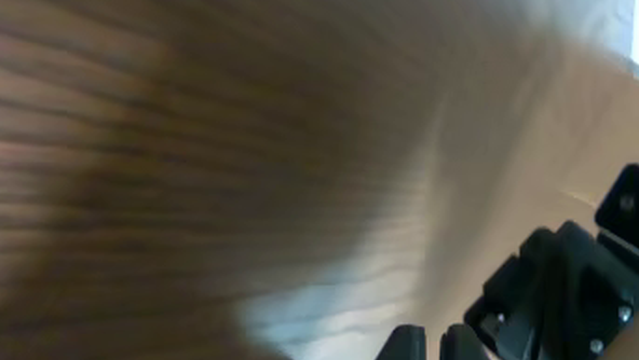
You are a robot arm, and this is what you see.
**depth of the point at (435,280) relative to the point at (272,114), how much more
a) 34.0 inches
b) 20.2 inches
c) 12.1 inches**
c

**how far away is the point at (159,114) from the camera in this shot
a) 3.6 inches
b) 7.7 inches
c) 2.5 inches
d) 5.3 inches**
d

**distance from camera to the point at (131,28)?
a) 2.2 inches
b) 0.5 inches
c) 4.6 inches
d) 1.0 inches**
c

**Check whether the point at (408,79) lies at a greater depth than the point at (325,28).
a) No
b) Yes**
b

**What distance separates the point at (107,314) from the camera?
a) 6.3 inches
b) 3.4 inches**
a

